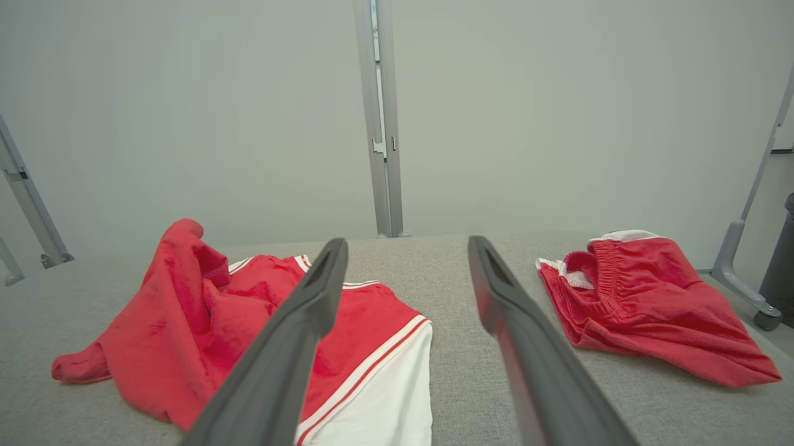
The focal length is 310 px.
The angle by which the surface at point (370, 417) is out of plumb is 86 degrees.
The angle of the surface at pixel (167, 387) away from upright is 89 degrees.
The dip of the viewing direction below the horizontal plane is 24 degrees.
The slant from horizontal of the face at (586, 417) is 9 degrees.
